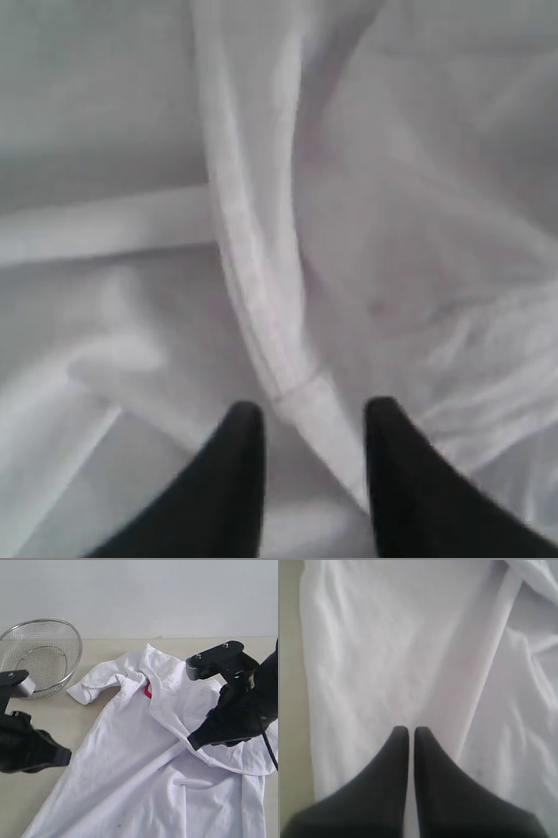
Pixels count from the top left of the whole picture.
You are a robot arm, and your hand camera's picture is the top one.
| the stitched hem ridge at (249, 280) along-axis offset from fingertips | 3.9 inches |
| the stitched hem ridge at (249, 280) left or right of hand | left |
